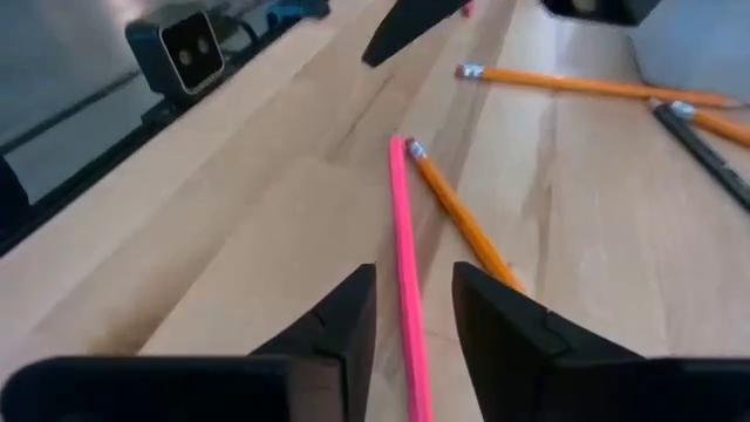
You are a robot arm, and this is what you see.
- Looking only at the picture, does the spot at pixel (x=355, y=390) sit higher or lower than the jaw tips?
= lower
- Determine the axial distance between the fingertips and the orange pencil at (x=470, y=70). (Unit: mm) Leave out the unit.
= 200
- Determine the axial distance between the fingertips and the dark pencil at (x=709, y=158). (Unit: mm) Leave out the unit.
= 111
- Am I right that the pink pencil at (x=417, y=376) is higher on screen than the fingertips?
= no
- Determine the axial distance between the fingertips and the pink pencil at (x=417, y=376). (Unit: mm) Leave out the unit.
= 9
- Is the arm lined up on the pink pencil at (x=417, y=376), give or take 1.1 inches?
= no
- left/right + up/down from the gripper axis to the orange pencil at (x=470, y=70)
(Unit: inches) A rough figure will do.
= right: 2, up: 2
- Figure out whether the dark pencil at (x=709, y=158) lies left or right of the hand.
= right
